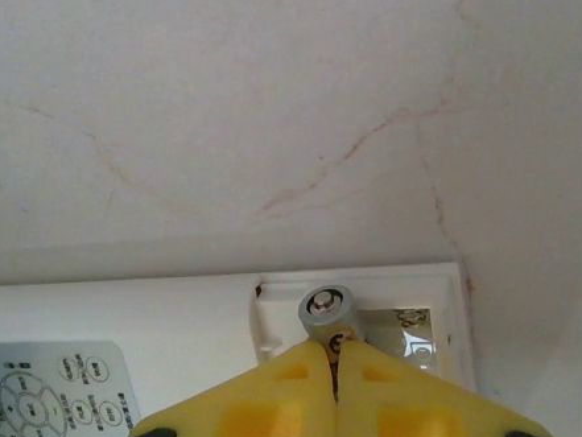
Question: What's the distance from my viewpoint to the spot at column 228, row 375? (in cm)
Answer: Approximately 10.5 cm.

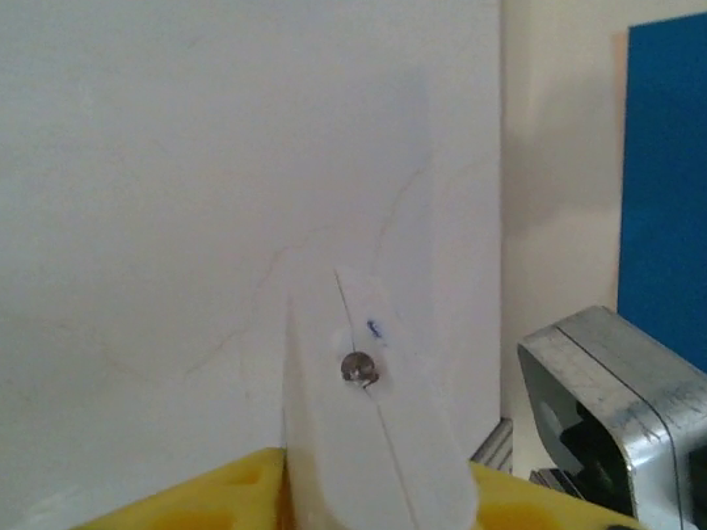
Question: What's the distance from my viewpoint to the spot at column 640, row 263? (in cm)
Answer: Approximately 61.7 cm.

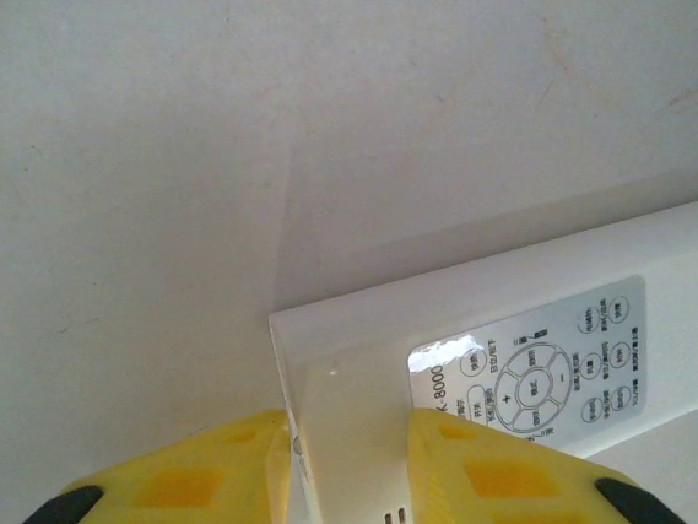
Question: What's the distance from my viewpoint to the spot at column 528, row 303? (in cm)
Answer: Approximately 9.7 cm.

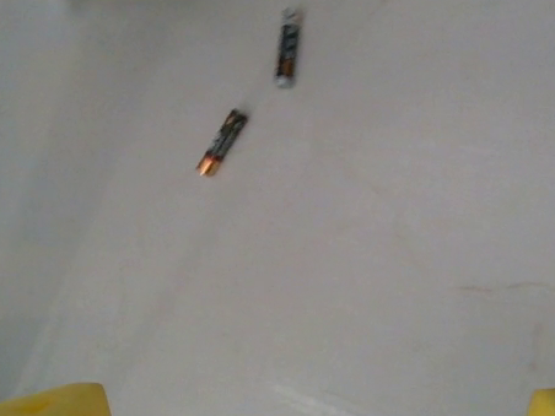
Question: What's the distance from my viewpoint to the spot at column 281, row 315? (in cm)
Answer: Approximately 26.3 cm.

